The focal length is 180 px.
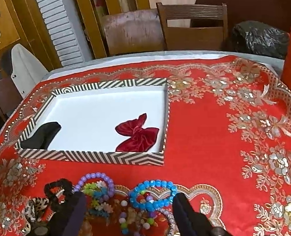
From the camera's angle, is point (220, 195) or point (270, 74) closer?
point (220, 195)

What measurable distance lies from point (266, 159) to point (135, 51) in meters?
0.990

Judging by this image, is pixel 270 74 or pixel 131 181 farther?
pixel 270 74

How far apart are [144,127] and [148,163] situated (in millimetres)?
94

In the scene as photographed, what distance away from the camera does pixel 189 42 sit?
3.089 feet

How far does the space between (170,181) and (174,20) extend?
0.956 meters

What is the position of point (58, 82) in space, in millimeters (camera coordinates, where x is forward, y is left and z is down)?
(614, 319, -142)

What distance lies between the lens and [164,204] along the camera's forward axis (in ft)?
0.765

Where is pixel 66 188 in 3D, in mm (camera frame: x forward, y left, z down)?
(268, 133, 117)

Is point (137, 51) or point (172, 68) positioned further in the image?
point (137, 51)

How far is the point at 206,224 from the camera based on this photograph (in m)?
0.077

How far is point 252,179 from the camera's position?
0.250 metres

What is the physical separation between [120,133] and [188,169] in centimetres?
15.1

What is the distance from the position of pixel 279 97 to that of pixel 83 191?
0.489m

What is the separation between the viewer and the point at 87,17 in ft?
3.275

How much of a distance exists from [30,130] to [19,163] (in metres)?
0.088

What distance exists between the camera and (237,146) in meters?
0.305

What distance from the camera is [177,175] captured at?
27.7 cm

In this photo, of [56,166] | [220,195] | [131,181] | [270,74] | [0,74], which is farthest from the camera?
[0,74]

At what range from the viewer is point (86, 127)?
38.9 centimetres

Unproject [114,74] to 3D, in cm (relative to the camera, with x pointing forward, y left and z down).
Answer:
(57.3, 9.9, -14.2)

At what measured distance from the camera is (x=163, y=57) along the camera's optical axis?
637 millimetres

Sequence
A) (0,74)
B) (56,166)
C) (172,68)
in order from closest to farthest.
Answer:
(56,166) < (172,68) < (0,74)
